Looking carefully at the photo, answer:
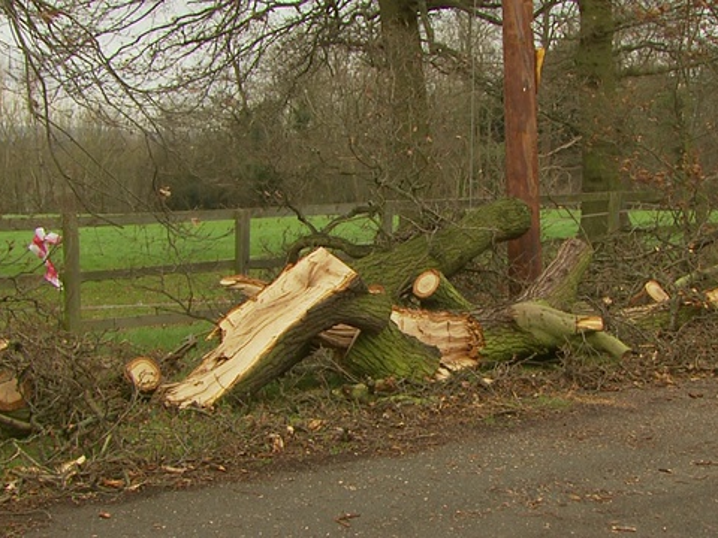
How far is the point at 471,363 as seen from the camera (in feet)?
26.0

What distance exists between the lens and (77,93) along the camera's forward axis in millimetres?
7342

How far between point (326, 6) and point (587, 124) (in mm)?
5102

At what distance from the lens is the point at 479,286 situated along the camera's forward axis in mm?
10718

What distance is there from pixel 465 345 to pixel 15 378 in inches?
144

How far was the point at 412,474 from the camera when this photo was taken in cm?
552

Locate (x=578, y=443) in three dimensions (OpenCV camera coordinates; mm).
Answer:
(1426, 1134, 6232)

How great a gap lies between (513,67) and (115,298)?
8.05 meters

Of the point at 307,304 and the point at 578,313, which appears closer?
the point at 307,304

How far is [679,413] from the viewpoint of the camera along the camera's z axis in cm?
702

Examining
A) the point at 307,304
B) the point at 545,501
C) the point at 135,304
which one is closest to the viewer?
the point at 545,501

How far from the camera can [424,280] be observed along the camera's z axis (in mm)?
8945

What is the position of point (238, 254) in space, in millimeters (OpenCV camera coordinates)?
(-1467, -173, 11823)

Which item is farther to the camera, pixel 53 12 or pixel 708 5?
pixel 708 5

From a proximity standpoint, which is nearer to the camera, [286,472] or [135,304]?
[286,472]

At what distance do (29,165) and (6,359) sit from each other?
5.62 metres

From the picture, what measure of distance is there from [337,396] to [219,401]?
37.5 inches

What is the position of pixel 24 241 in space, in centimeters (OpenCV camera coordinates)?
(-646, -54, 1889)

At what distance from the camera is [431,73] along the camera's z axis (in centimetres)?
1776

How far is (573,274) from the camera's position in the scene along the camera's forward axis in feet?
31.1

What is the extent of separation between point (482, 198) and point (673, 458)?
6.56m

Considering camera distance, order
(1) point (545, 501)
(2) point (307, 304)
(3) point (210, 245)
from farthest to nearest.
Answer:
1. (3) point (210, 245)
2. (2) point (307, 304)
3. (1) point (545, 501)

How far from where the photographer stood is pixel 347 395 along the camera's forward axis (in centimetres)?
711
